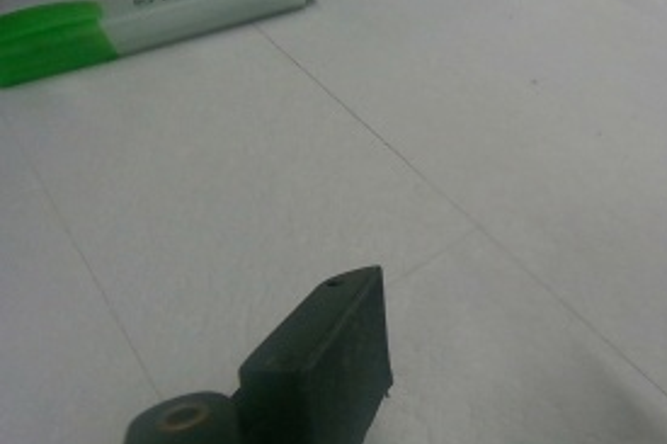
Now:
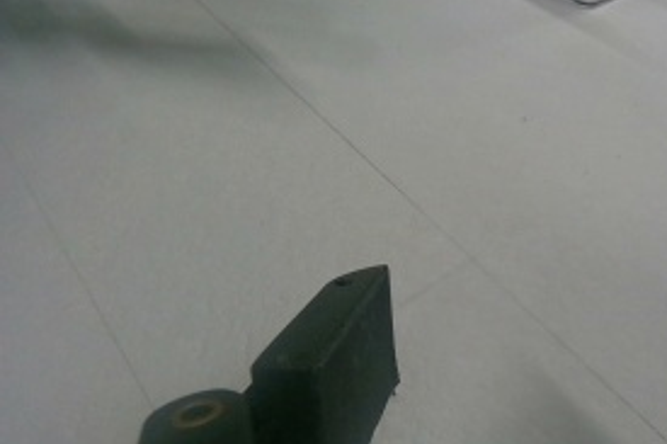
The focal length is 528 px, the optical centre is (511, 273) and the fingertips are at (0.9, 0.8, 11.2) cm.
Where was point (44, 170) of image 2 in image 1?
[46, 149]
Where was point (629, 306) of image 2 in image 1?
[645, 273]
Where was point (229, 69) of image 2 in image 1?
[229, 42]
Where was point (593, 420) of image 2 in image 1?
[606, 392]
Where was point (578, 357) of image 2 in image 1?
[590, 326]
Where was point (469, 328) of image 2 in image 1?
[475, 298]
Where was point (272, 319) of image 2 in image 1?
[273, 292]
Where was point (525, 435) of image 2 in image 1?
[534, 407]
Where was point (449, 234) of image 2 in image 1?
[455, 201]
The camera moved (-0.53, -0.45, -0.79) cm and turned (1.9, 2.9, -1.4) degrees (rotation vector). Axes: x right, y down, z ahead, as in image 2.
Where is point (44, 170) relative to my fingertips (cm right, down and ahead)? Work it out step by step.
Same point in image 1: (46, 149)
Lens distortion: small
Without the rotation = (46, 149) rotated by (-1.9, -2.9, 1.4) degrees = (3, 150)
Parallax in x = 3 - 44 = -41 px
Pixels from centre = 3 - 511 = -508 px
Depth = (focal length × move right - pixels from centre × move ahead) / parallax = (528 × (-0.53) - (-508) × (-0.79)) / (-41) = (-279.84 - 401.32) / (-41) = -681.16 / (-41) = 16.6 cm
Right of the camera = (x - centre x) × depth / focal length = (44 - 511) × 16.6 / 528 = -14.7 cm
Down from the camera = (y - centre y) × depth / focal length = (170 - 273) × 16.6 / 528 = -3.2 cm
Offset = (right, down, depth) - fingertips = (-14.7, -3.2, 16.6) - (0.9, 0.8, 11.2) = (-15.6, -4.0, 5.4) cm
Between the fingers? no
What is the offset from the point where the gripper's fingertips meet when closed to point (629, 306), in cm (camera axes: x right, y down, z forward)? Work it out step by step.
Same point in image 1: (645, 273)
Lens distortion: small
Without the rotation = (645, 273) rotated by (-1.9, -2.9, 1.4) degrees = (617, 293)
Parallax in y = 293 - 306 = -13 px
Pixels from centre = 293 - 273 = 20 px
Depth = (focal length × move down - pixels from centre × move ahead) / parallax = (528 × (-0.45) - 20 × (-0.79)) / (-13) = (-237.6 - (-15.8)) / (-13) = -221.8 / (-13) = 17.1 cm
Right of the camera = (x - centre x) × depth / focal length = (629 - 511) × 17.1 / 528 = 3.8 cm
Down from the camera = (y - centre y) × depth / focal length = (306 - 273) × 17.1 / 528 = 1.1 cm
Offset = (right, down, depth) - fingertips = (3.8, 1.1, 17.1) - (0.9, 0.8, 11.2) = (2.9, 0.3, 5.9) cm
Between the fingers? no
